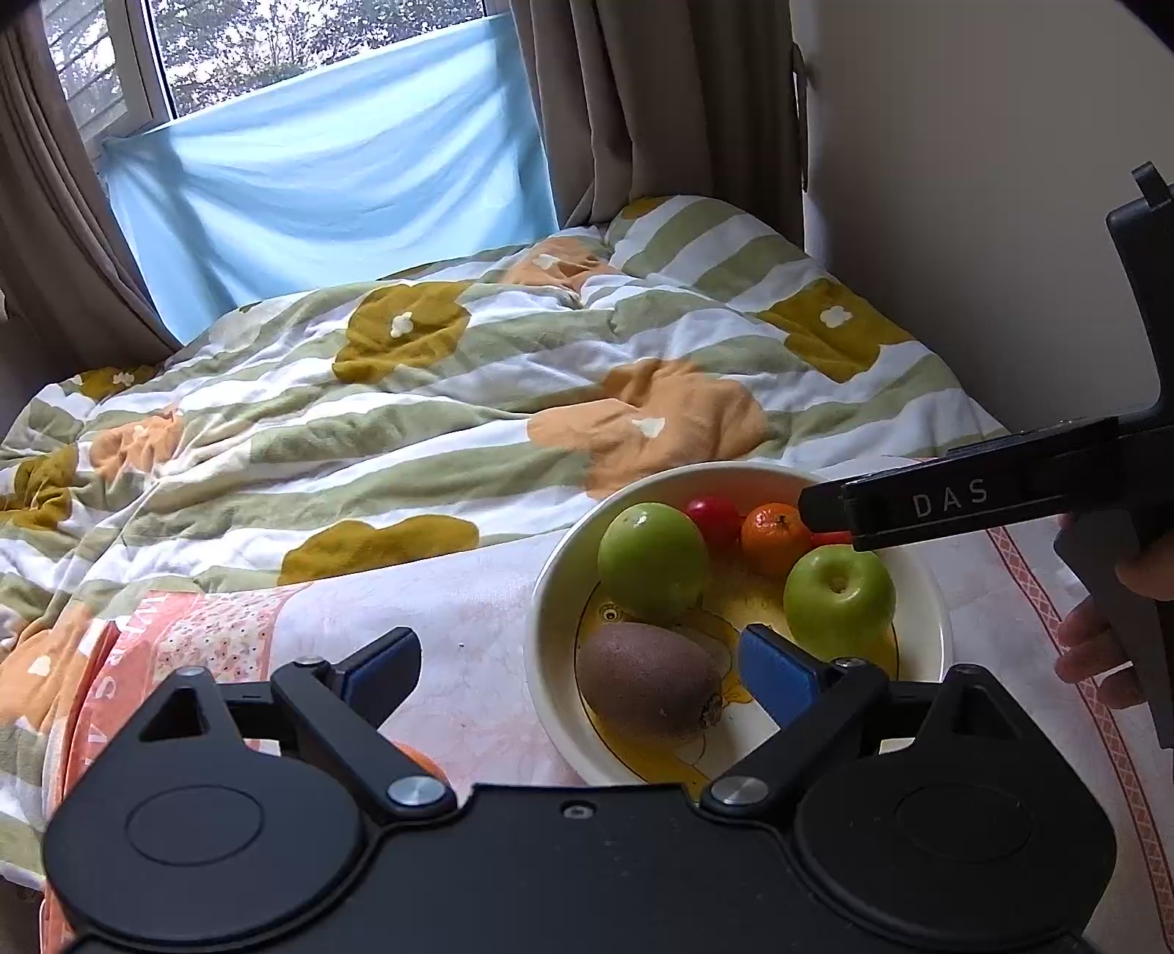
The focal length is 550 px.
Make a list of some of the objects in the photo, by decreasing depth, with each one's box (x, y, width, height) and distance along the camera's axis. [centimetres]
light blue cloth: [102, 15, 454, 327], 110.6 cm
brown curtain: [512, 0, 294, 247], 84.7 cm
floral striped duvet: [0, 197, 996, 687], 73.1 cm
red tomato: [684, 495, 59, 55], 27.7 cm
white bowl: [525, 462, 427, 323], 27.0 cm
green apple: [598, 503, 110, 121], 24.8 cm
green apple: [783, 545, 113, 117], 21.2 cm
brown oval fruit: [575, 622, 146, 124], 21.2 cm

